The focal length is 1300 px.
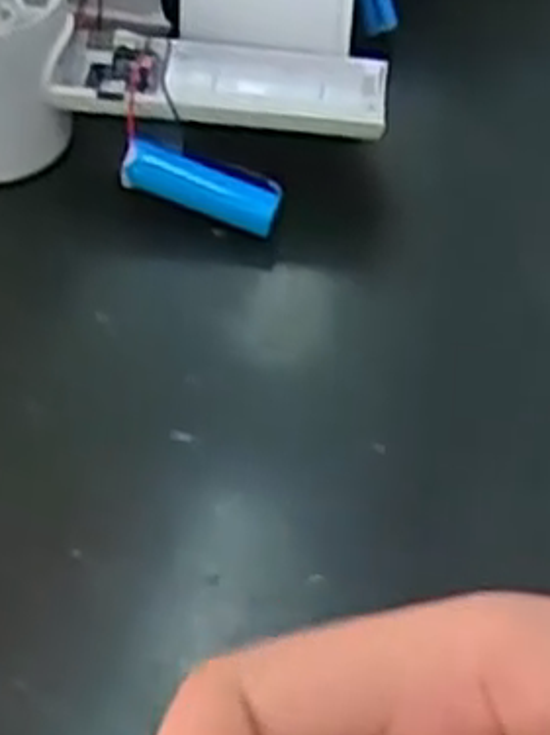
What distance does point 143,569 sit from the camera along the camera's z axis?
1.066 feet

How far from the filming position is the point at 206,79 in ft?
1.423

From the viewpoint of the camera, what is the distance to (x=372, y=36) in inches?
19.35

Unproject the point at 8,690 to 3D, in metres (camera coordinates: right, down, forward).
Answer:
(-0.063, 0.076, 0.301)

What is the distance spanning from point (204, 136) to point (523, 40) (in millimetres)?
156

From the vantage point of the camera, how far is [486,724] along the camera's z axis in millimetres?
186

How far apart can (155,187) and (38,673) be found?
0.563 ft

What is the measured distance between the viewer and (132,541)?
0.332 meters

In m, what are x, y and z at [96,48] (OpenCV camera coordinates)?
(-0.056, -0.099, 0.419)

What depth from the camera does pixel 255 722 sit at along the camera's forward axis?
0.188 m

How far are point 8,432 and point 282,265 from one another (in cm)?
11.5

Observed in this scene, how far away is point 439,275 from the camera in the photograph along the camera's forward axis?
43.1 cm

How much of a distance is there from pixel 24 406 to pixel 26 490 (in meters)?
0.032

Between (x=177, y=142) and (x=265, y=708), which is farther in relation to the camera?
(x=177, y=142)

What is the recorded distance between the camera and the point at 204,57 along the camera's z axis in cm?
43.2

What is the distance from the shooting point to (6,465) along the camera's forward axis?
34.5cm

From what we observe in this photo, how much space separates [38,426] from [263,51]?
15.1cm

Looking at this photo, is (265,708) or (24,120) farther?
(24,120)

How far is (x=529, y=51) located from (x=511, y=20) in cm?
2.0

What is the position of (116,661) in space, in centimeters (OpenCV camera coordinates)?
(-3.8, 7.1, 30.7)
